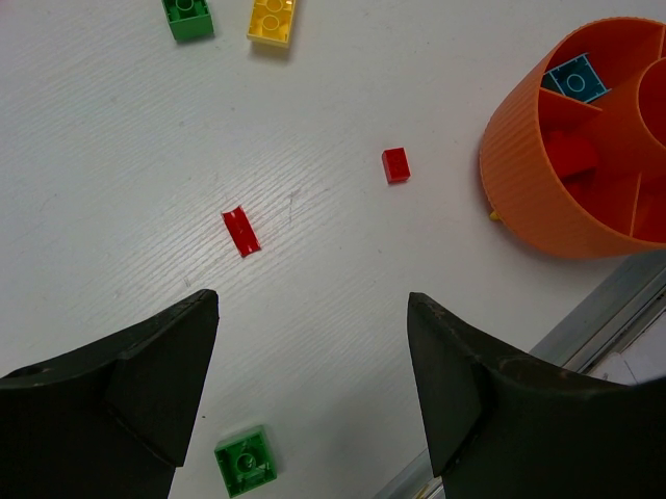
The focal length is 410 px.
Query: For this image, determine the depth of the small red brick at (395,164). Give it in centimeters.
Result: Around 31.6 cm.
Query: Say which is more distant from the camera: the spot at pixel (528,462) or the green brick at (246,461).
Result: That would be the green brick at (246,461).
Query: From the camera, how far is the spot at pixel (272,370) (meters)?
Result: The depth is 0.291 m.
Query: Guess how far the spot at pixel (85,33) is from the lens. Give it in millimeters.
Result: Close to 312 mm.
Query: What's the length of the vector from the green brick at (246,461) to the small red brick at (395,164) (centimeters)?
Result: Close to 23.6 cm.
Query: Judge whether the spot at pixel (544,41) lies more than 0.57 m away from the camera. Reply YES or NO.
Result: NO
